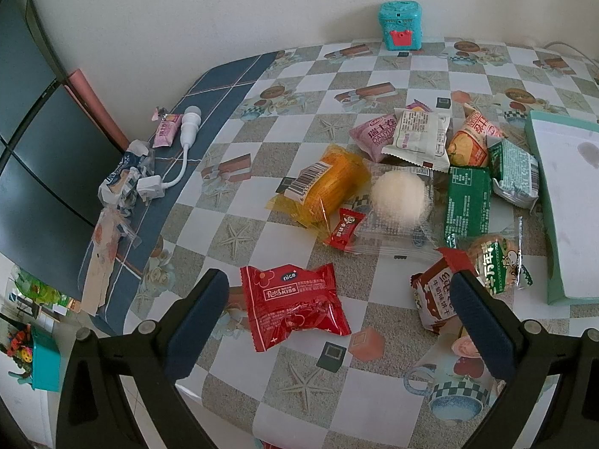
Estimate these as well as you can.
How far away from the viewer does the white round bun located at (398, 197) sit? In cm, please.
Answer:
22.4
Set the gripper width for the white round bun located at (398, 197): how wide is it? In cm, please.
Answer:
5.4
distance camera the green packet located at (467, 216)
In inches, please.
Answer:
8.3
